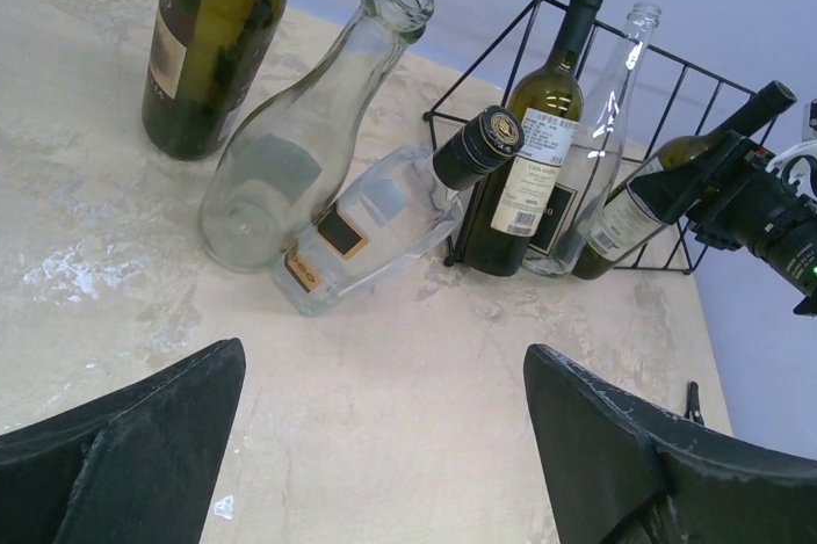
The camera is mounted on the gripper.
| the black cap at column 485, row 144 span across | 1.1 inches |
| the wine bottle at column 512, row 193 camera distance | 20.0 inches |
| closest to lens, the rack at column 693, row 256 or the black cap at column 485, row 144 | the black cap |
| the black cap at column 485, row 144 long side | 2.1 inches |
